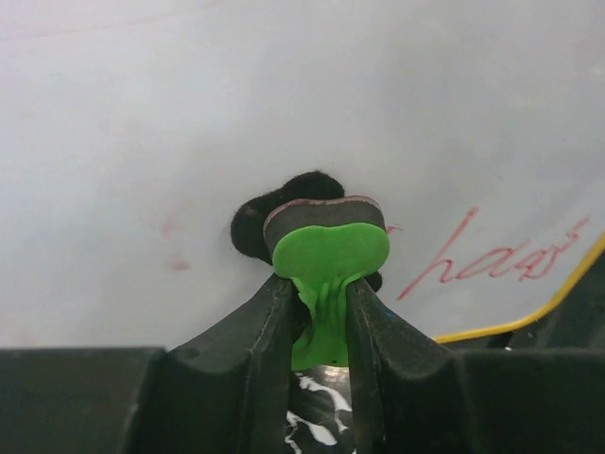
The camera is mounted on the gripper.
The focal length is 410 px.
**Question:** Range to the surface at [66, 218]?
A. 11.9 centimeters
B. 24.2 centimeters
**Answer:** A.

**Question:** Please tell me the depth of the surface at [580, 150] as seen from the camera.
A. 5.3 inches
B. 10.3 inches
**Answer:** A.

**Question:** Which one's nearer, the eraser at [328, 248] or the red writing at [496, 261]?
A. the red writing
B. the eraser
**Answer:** B.

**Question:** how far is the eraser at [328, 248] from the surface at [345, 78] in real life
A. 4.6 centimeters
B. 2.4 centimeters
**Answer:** A.

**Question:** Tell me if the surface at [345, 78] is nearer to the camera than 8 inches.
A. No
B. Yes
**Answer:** B.

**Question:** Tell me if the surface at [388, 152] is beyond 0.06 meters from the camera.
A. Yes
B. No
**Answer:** A.

